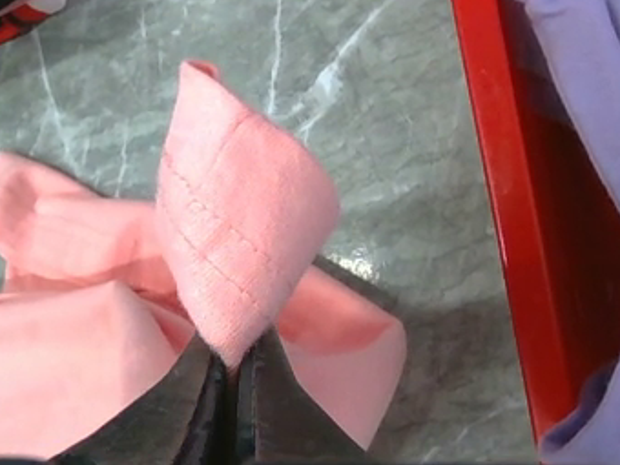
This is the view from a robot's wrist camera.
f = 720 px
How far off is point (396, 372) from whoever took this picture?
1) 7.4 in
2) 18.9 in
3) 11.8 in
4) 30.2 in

3

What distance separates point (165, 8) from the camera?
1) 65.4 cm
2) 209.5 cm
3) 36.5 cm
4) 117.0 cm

3

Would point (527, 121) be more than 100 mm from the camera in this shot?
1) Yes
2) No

1

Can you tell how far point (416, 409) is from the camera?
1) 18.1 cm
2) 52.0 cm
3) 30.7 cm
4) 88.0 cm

3

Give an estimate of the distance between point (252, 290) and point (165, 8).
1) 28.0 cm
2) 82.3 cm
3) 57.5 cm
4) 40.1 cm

1

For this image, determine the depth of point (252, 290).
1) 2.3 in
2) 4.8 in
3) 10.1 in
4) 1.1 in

2

